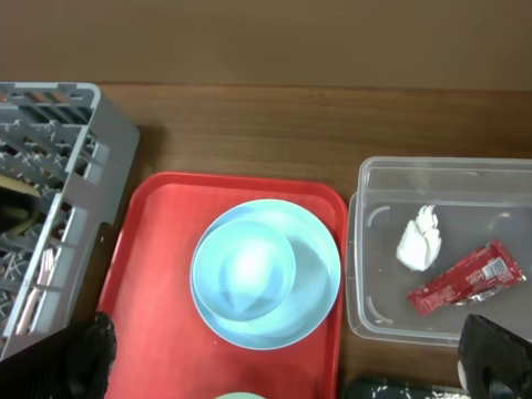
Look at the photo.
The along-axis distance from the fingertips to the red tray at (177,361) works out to 23.3 centimeters.
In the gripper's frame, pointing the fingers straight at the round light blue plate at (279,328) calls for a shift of 1.0 centimeters to the left and 24.5 centimeters down.
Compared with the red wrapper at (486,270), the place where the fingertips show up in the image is lower.
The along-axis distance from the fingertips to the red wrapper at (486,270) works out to 27.3 centimeters.
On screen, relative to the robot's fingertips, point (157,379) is lower.
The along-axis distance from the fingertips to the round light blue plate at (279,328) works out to 25.1 centimeters.
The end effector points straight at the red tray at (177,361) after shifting 13.1 centimeters to the left and 28.2 centimeters down.
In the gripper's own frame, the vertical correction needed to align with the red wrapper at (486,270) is 17.8 centimeters down.
